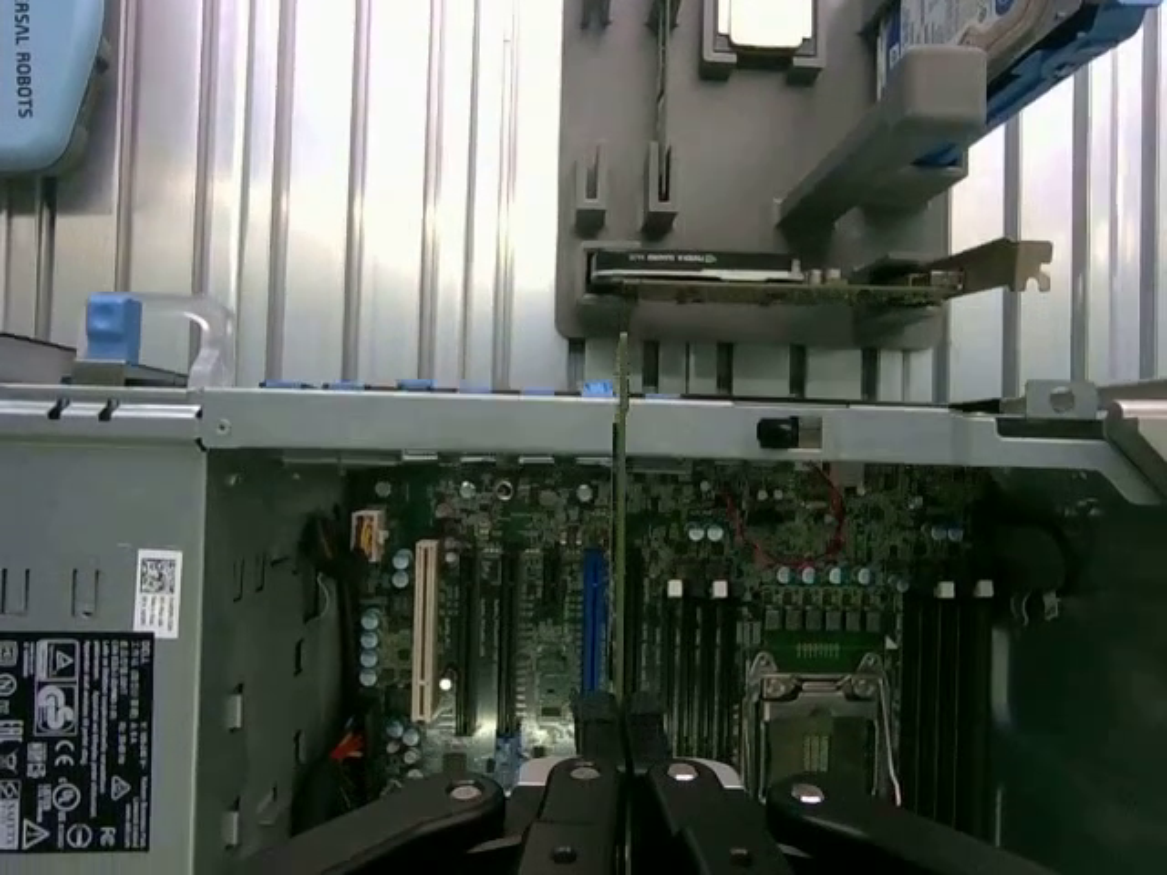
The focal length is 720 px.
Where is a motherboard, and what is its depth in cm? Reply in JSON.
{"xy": [772, 575], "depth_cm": 36.3}
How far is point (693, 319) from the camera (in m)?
0.380
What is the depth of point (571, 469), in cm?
36.2
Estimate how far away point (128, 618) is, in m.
0.209
